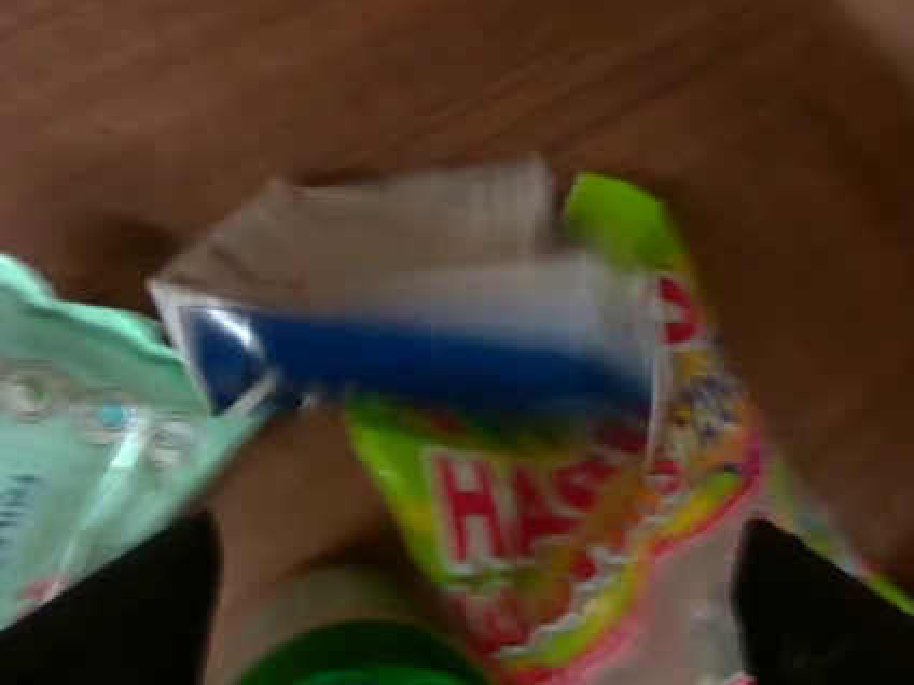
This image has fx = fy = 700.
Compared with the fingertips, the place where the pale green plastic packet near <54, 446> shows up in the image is higher.
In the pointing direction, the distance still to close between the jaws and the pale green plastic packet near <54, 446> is 7.2 centimetres.
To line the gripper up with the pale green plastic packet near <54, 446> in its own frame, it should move 10.8 centimetres to the left and 3.8 centimetres down.
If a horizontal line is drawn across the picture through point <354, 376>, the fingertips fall below it.
